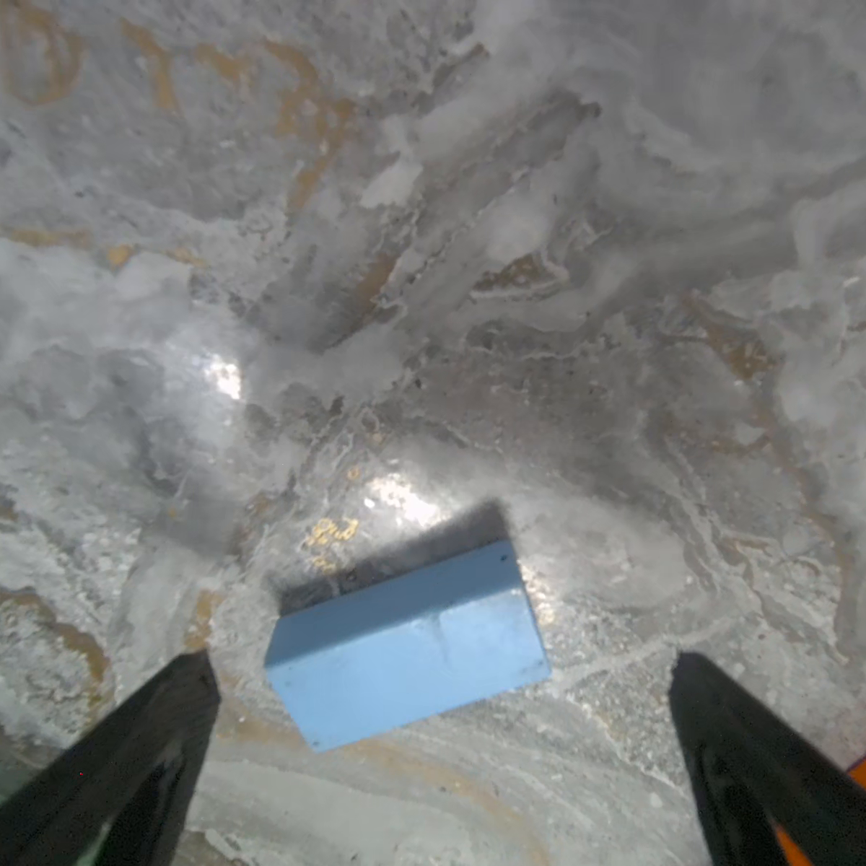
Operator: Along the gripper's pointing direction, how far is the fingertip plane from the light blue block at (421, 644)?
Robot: Roughly 1.2 centimetres.
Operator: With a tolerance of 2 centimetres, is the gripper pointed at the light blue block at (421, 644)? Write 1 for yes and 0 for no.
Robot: 1
